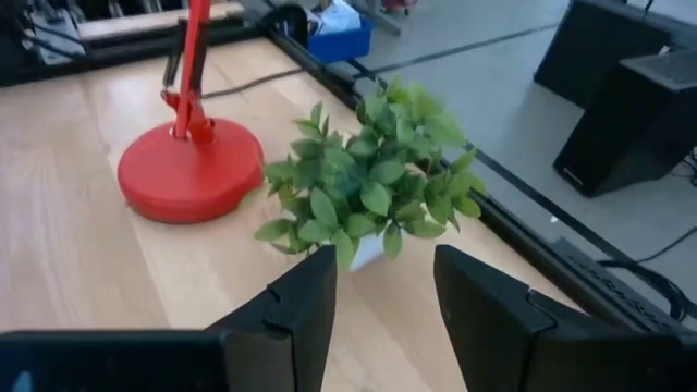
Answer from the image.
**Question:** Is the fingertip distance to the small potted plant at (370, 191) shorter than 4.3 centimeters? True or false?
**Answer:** false

